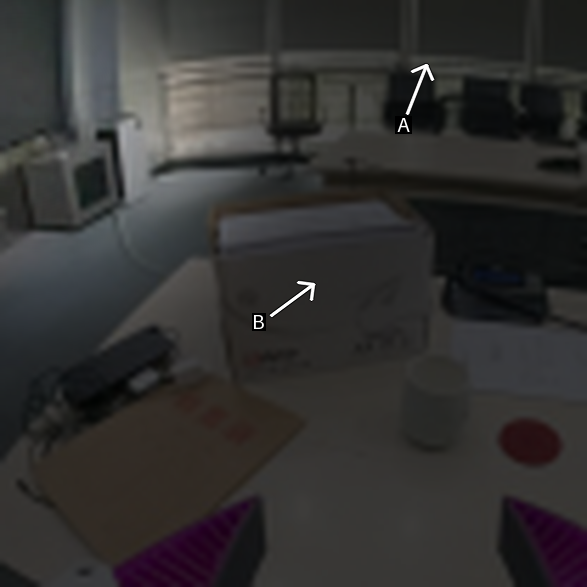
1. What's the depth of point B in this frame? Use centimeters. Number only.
69.4
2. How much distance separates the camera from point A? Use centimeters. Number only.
478.3
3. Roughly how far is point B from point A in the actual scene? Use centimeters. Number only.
495.6
